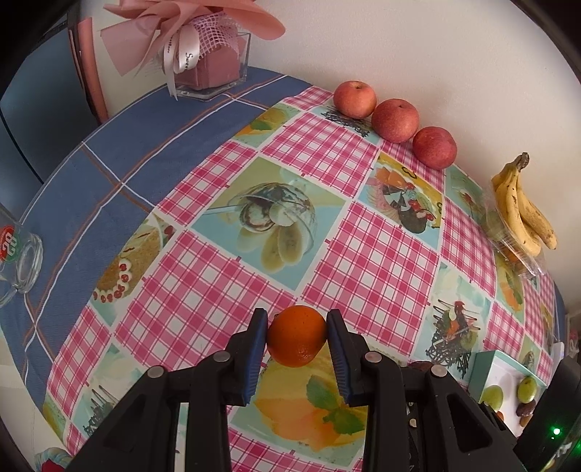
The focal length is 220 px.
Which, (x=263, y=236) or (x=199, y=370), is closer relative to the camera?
(x=199, y=370)

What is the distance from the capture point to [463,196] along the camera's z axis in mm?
292

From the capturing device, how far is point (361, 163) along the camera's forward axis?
256 mm

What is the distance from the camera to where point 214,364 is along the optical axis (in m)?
0.071

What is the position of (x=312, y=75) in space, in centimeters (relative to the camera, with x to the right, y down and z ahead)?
(3.7, -36.1, 33.8)

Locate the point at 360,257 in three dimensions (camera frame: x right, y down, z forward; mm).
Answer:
(63, 2, 208)

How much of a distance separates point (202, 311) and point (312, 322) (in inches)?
4.01

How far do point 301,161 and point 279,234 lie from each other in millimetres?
101

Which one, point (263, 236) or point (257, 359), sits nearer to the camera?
point (257, 359)

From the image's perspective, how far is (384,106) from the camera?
0.872ft

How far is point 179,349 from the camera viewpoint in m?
0.151

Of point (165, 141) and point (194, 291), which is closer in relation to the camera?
point (194, 291)

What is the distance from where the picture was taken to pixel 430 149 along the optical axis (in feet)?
0.870

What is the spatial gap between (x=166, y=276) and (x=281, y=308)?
10.4 cm

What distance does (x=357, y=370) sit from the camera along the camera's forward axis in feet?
0.238

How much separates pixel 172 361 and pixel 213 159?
0.214m

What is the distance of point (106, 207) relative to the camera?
0.185 m
